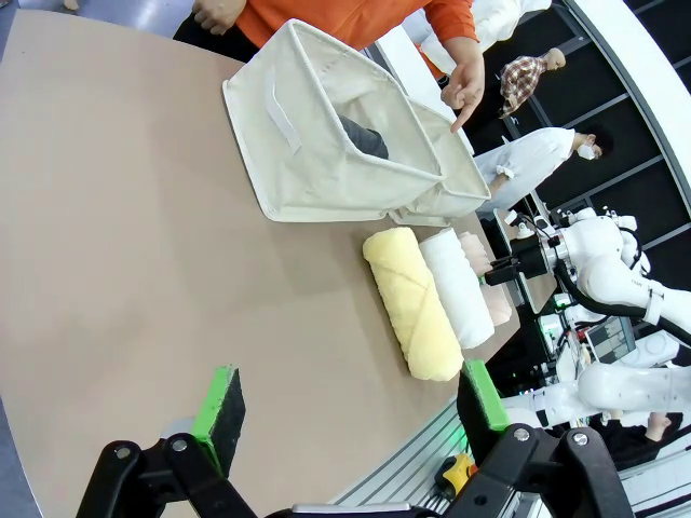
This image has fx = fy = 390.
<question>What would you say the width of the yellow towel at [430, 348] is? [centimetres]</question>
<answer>Roughly 7.2 cm.</answer>
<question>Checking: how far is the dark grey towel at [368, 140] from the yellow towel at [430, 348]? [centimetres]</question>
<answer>Roughly 31.7 cm.</answer>
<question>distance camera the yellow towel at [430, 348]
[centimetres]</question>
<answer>Roughly 50.8 cm.</answer>
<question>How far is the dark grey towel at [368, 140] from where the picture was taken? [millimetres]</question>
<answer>Roughly 575 mm.</answer>
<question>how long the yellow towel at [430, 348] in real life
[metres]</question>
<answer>Roughly 0.220 m.</answer>
